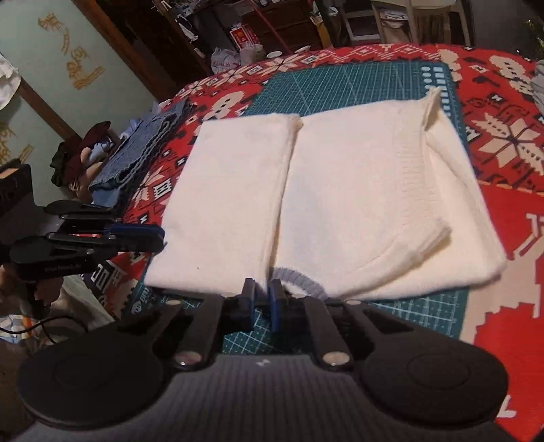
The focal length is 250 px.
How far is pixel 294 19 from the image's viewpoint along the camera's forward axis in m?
1.330

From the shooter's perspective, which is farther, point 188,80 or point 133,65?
point 188,80

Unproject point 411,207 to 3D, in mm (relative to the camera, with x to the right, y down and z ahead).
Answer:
(104, -11, 154)

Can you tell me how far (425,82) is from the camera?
230 mm

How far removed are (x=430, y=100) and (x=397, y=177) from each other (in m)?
0.098

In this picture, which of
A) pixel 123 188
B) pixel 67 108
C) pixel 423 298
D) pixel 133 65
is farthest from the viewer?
pixel 133 65

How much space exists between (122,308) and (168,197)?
159mm

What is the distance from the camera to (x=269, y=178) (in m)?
0.218

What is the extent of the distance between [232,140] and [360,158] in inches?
5.37

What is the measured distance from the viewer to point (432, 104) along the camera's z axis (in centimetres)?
17.5

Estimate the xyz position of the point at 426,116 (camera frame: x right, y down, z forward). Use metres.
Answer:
(0.146, -0.095, 0.175)

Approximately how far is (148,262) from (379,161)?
26.4 centimetres

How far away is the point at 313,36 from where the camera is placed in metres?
1.404

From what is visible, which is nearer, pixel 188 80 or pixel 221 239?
pixel 221 239

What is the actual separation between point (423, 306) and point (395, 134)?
0.144 m

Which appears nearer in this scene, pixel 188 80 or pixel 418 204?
pixel 418 204

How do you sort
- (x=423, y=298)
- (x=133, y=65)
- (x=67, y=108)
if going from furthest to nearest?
(x=133, y=65), (x=67, y=108), (x=423, y=298)

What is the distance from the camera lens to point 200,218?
22.5 centimetres

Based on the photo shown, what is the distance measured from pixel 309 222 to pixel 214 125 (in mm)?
180

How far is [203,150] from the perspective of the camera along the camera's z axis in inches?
10.80

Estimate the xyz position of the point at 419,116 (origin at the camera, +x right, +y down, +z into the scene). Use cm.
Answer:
(14.3, -9.8, 18.2)

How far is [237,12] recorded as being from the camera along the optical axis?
1429mm

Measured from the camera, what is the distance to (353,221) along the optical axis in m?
0.172
